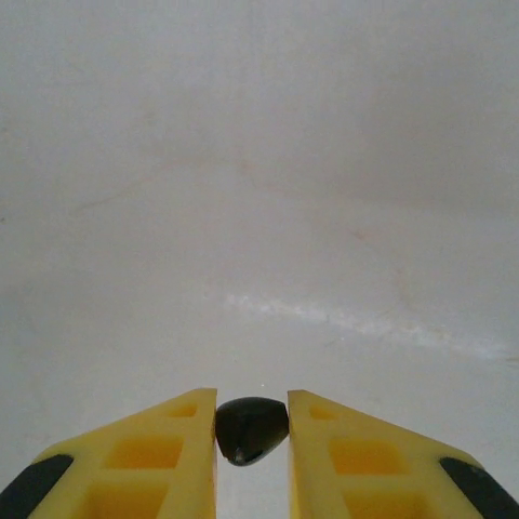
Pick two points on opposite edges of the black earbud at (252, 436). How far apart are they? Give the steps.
Actual span ≈ 1.3 cm
Opposite edges: (252, 397), (252, 463)
Span in the image = 463 - 397 = 66 px
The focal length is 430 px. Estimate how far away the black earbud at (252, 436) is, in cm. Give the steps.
Distance from the camera = focal length · actual span / span in the image = 430 · 1.3 / 66 = 8.5 cm
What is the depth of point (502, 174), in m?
0.120
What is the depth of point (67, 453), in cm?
6.4
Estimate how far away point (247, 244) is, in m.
0.156
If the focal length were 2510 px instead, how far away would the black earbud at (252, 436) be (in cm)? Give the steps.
Distance from the camera = focal length · actual span / span in the image = 2510 · 1.3 / 66 = 49.4 cm
